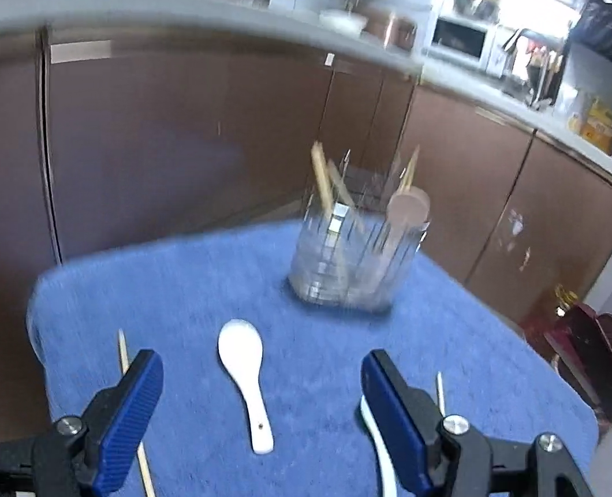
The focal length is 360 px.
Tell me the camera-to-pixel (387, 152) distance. 1186 mm
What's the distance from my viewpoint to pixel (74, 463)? 55 mm
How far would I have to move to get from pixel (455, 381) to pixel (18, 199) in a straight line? 539 mm
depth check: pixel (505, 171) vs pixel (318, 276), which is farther Pixel (505, 171)
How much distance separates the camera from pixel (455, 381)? 379 mm
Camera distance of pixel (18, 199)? 281 mm
